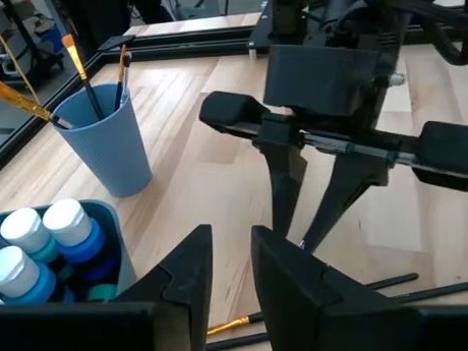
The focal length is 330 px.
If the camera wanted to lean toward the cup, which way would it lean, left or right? left
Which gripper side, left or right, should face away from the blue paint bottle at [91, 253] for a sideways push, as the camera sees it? right
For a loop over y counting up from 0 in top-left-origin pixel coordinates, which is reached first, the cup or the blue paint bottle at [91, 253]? the cup
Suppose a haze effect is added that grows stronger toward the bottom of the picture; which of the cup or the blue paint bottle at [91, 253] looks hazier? the blue paint bottle
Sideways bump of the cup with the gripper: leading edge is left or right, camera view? left
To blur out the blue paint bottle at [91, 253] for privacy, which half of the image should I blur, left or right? left
